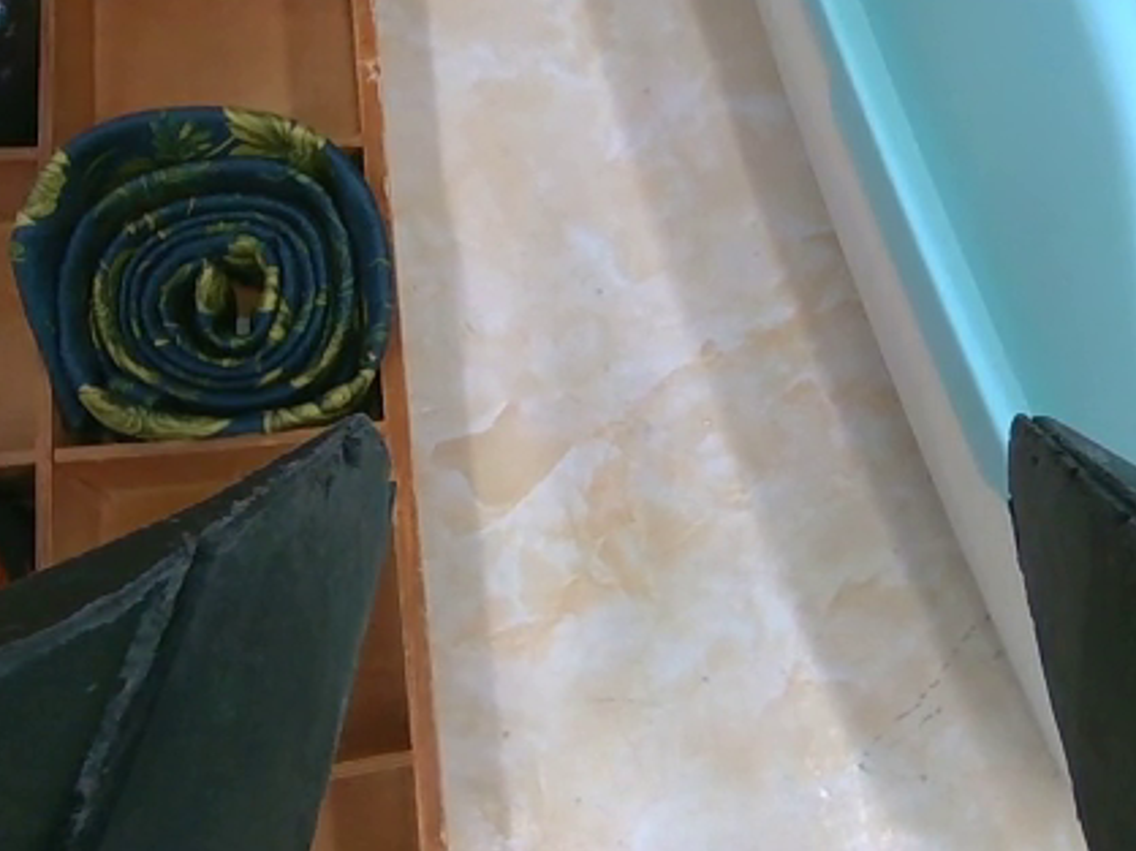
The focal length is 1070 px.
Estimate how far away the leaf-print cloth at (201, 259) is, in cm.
28.2
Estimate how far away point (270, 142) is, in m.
0.288
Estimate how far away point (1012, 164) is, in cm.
27.1
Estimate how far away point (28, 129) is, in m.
0.291
